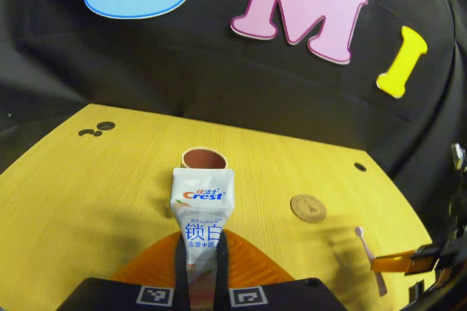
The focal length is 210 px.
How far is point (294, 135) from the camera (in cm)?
64.7
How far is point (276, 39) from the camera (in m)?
0.44
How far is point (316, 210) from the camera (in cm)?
37.0
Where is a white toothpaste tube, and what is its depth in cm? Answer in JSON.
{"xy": [202, 209], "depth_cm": 13.0}
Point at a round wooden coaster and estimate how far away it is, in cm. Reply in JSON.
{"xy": [307, 208], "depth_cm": 37.5}
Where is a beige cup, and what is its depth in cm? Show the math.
Location: (204, 159)
Edges: (182, 157), (224, 159)
Apparent span = √((224 − 182)² + (159 − 157)²) = 42 px
Physical span ≈ 7.1 cm
Distance from the camera = focal length × physical span ÷ apparent span = 210 × 7.1 ÷ 42 = 35.5 cm
